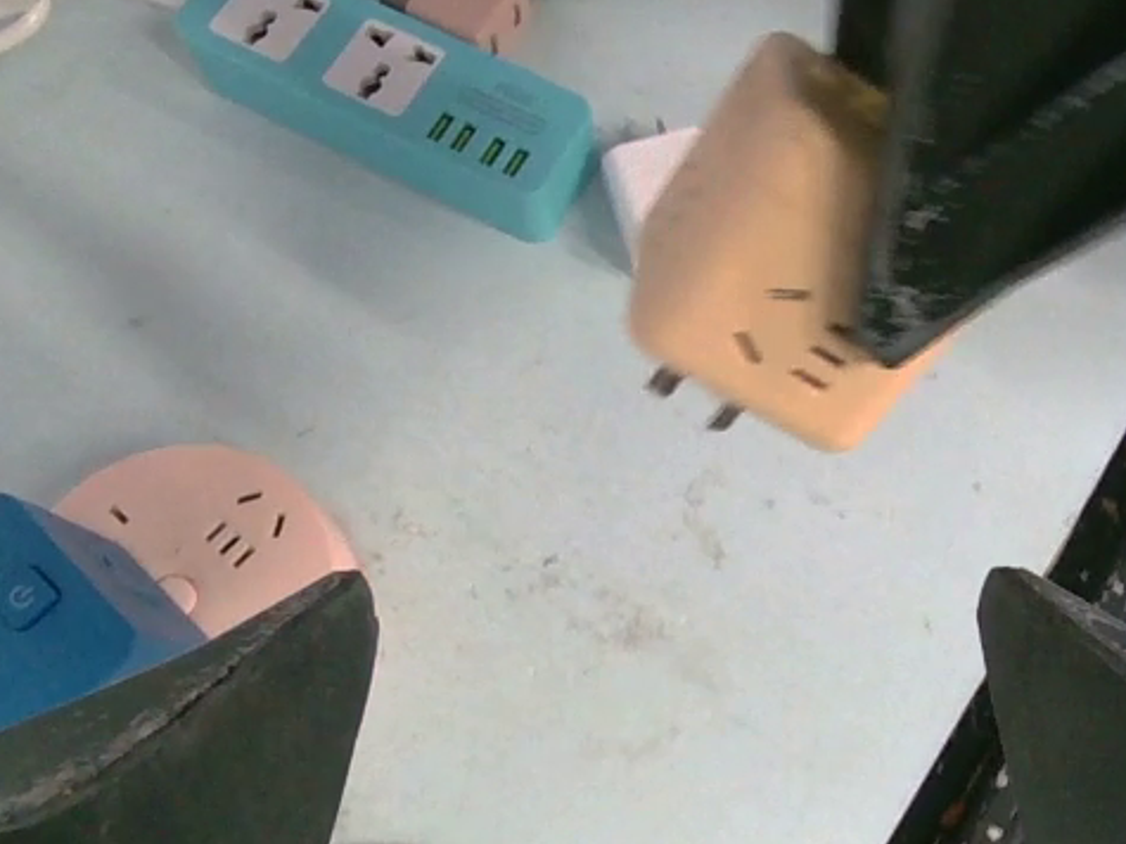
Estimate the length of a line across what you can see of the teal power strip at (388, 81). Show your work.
Actual size ~ 5.5 cm
Edge pixels: (353, 157), (417, 22)
Size in the image = sqrt((417 - 353)**2 + (157 - 22)**2) = 149 px
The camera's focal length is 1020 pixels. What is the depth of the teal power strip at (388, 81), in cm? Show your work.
Distance = focal length * actual size / size in the image = 1020 * 5.5 / 149 = 37.7 cm
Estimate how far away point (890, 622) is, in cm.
35.1
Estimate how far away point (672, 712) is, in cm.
33.7
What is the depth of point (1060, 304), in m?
0.395
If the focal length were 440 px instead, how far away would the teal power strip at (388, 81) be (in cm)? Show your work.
Distance = focal length * actual size / size in the image = 440 * 5.5 / 149 = 16.2 cm
